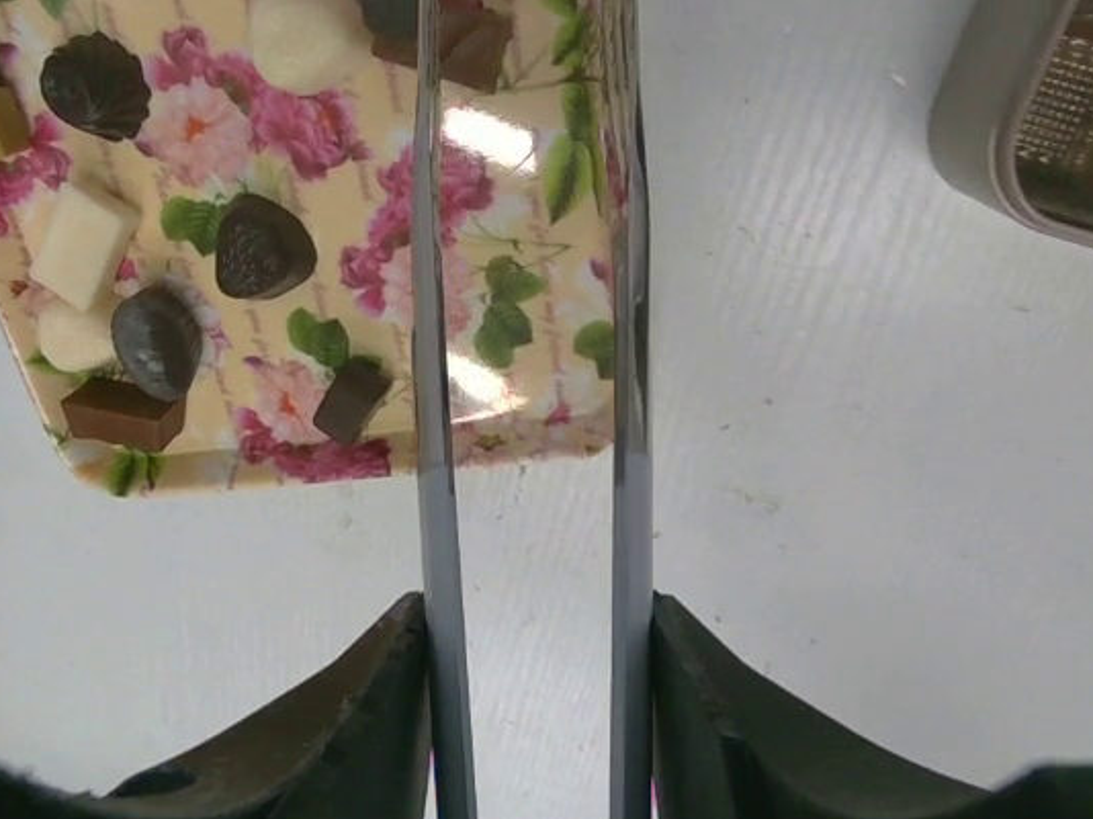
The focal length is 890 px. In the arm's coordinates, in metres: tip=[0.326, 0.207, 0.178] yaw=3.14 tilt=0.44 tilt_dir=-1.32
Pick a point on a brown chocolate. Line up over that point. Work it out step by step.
Brown chocolate: pixel (117, 416)
Where the gripper would land: (602, 345)
Error right in the picture ≈ -0.162 m
Error up in the picture ≈ -0.023 m
Picture right, in the arm's axes = (cos(yaw), sin(yaw)) = (cos(3.14), sin(3.14)) = (-1.000, 0.002)
Picture up, in the arm's axes = (-sin(yaw), cos(yaw)) = (-0.002, -1.000)
Move = error right · picture right + error up · picture up = -0.162 · (-1.000, 0.002) + (-0.023) · (-0.002, -1.000) = (0.162, 0.023) m
Target = tip + move = (0.326, 0.207) + (0.162, 0.023) = (0.488, 0.230) m
Distance to move = √(0.162² + 0.023²) = 0.164 m
Lined up before moving (within 0.02 m)? 0.164 ≥ 0.02, so no
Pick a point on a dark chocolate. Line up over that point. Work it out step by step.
Dark chocolate: pixel (93, 74)
Where the gripper would land: (602, 345)
Error right in the picture ≈ -0.148 m
Error up in the picture ≈ 0.081 m
Picture right, in the arm's axes = (cos(yaw), sin(yaw)) = (cos(3.14), sin(3.14)) = (-1.000, 0.002)
Picture up, in the arm's axes = (-sin(yaw), cos(yaw)) = (-0.002, -1.000)
Move = error right · picture right + error up · picture up = -0.148 · (-1.000, 0.002) + 0.081 · (-0.002, -1.000) = (0.148, -0.081) m
Target = tip + move = (0.326, 0.207) + (0.148, -0.081) = (0.474, 0.126) m
Distance to move = √(0.148² + (-0.081)²) = 0.169 m
Lined up before moving (within 0.02 m)? 0.169 ≥ 0.02, so no
